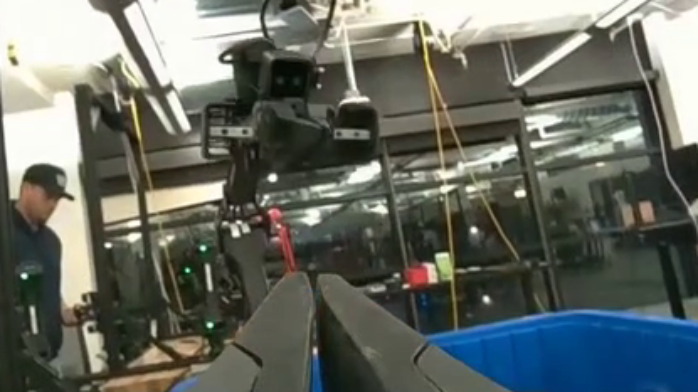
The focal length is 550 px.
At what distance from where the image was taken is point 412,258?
5589mm

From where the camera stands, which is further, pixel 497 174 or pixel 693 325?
pixel 497 174

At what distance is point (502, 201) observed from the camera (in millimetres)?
5689

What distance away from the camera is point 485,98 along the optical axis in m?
5.706

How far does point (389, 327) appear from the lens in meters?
0.082

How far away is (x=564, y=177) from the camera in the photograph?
18.787ft

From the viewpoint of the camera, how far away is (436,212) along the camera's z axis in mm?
5639

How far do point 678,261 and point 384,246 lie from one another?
98.01 inches

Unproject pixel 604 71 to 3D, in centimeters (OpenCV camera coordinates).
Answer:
(249.0, -122.7, 577.7)

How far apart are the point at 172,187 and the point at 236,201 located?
173.57 inches

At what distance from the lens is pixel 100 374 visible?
1.899 meters

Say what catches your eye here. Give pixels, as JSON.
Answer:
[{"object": "person", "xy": [51, 259]}]

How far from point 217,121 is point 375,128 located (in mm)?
170

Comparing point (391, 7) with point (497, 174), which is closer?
point (391, 7)

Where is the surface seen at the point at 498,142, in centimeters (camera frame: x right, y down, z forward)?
(146.9, -53.8, 572.7)

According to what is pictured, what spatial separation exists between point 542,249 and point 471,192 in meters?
0.875

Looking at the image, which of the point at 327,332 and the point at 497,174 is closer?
the point at 327,332

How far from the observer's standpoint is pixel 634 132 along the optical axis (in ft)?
19.044
